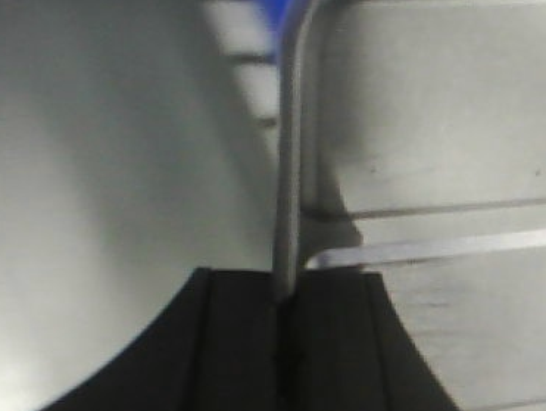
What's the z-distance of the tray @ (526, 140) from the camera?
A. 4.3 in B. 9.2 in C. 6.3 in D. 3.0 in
C. 6.3 in
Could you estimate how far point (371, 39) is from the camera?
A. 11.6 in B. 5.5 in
B. 5.5 in
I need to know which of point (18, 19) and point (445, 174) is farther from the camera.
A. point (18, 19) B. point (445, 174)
A. point (18, 19)
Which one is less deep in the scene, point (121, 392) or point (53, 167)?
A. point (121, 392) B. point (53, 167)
A. point (121, 392)
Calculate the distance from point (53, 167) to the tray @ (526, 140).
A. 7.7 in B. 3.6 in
A. 7.7 in
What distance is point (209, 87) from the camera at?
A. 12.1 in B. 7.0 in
A. 12.1 in
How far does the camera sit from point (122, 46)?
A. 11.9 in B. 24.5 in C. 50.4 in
A. 11.9 in
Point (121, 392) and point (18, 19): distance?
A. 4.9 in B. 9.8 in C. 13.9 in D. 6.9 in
B. 9.8 in
